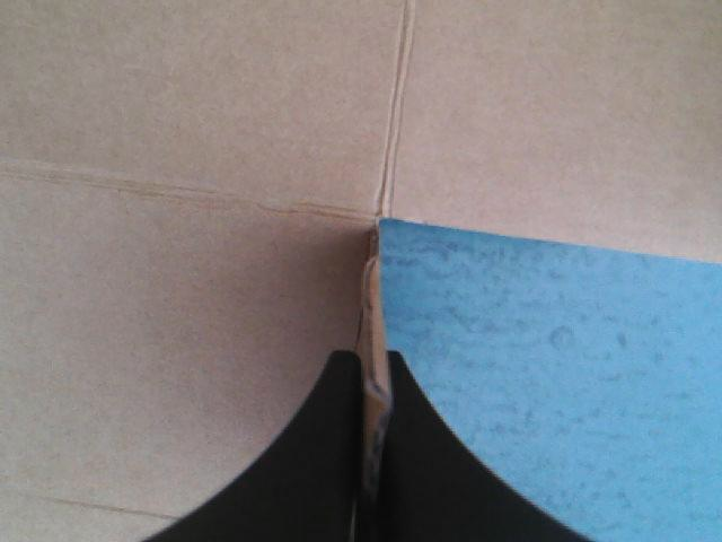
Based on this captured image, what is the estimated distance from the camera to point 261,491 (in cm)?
6.9

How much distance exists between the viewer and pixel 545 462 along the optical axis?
0.212 metres

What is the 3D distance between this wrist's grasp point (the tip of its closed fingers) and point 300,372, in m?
0.084

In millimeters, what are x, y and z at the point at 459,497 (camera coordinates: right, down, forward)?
(12, 31, 69)

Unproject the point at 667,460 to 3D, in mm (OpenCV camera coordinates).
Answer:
(119, 83, 217)

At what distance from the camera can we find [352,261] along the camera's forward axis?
0.202 m

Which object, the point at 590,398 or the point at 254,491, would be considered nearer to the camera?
the point at 254,491

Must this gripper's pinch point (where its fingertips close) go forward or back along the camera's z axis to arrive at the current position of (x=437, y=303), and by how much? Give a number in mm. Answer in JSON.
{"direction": "forward", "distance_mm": 81}

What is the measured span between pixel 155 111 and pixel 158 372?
0.090 metres

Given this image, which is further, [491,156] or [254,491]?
[491,156]

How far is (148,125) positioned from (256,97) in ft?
0.124

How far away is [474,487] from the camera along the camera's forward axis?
0.071 m

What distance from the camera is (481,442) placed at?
0.209m

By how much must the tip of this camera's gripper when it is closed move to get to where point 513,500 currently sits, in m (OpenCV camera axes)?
(0.017, -0.001, -0.054)

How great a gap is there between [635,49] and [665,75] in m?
0.015

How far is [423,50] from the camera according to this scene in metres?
0.199

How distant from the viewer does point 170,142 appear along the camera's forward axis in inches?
7.57

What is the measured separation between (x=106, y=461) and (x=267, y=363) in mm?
64

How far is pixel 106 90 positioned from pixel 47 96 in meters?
0.019

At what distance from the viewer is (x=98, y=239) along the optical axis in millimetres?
192

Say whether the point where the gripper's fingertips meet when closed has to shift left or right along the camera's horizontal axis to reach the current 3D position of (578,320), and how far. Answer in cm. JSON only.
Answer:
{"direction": "right", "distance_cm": 8.0}

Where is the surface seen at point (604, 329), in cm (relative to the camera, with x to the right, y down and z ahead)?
(9.1, 3.2, 21.0)

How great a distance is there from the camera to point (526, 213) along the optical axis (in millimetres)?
207

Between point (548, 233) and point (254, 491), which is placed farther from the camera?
point (548, 233)

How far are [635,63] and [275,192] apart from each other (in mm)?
140
